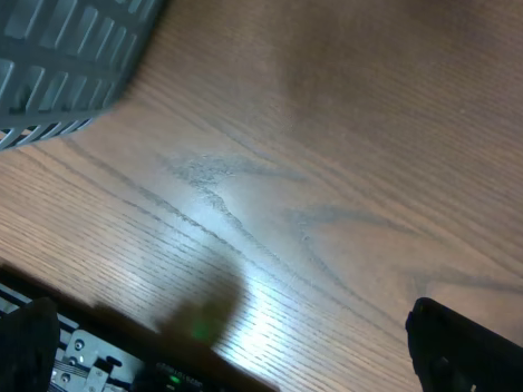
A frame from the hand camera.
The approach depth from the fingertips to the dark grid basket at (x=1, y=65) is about 3.5 in.
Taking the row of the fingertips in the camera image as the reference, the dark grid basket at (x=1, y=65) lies above it.
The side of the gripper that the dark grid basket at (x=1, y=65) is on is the left.
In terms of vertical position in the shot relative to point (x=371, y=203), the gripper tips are further down.
